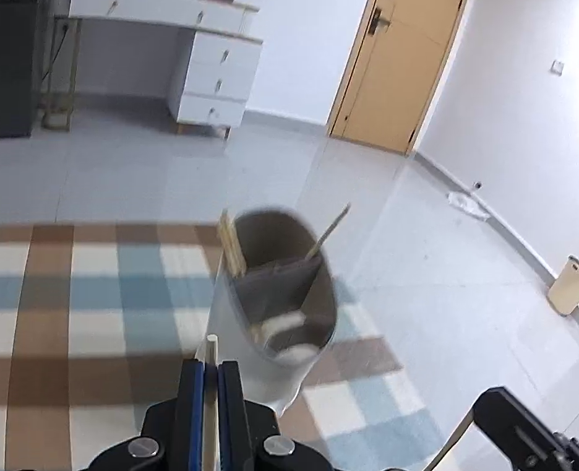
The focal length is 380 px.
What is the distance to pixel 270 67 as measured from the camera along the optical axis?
89.63 inches

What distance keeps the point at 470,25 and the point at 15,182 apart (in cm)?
330.0

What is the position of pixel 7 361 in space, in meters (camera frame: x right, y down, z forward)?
(-0.279, 0.123, 0.290)

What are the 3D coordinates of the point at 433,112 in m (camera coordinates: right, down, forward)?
(1.288, -1.067, 3.044)

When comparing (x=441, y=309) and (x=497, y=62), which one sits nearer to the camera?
(x=441, y=309)

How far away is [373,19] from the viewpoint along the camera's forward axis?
2.331 metres

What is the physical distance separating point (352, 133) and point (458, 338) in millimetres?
1971

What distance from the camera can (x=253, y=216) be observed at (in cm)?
32.7

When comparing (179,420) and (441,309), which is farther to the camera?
(441,309)

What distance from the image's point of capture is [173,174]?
4.877 feet

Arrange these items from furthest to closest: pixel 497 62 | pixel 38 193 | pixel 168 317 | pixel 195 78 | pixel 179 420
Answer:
pixel 497 62 → pixel 195 78 → pixel 38 193 → pixel 168 317 → pixel 179 420

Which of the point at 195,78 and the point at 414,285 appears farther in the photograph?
the point at 195,78

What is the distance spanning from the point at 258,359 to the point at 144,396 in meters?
0.134

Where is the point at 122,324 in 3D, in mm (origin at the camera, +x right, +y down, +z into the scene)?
(-187, 99, 392)

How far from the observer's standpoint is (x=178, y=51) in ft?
6.008

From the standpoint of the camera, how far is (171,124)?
195.9cm

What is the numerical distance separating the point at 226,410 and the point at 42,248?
1.544 ft

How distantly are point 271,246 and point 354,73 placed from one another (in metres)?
2.541

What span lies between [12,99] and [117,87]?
2.467 ft

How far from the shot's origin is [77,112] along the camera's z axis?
5.770 ft

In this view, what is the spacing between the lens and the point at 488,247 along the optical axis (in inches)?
85.94

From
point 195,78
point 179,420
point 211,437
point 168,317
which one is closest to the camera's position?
point 179,420

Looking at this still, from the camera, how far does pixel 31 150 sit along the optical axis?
4.304 ft
